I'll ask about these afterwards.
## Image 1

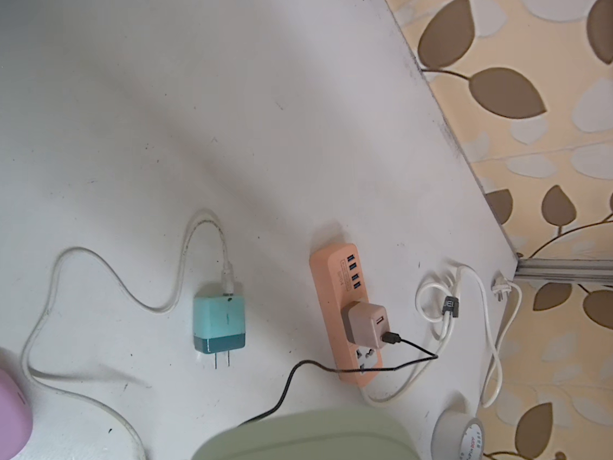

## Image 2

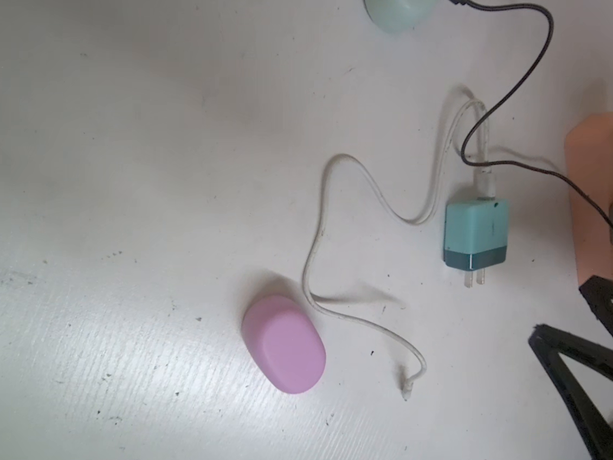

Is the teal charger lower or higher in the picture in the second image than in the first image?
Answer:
higher
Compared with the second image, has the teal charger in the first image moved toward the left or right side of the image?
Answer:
left
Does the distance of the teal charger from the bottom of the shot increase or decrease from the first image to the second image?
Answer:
increase
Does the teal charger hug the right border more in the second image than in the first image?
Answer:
yes
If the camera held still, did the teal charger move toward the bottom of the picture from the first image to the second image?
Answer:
no
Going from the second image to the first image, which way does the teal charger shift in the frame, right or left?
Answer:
left
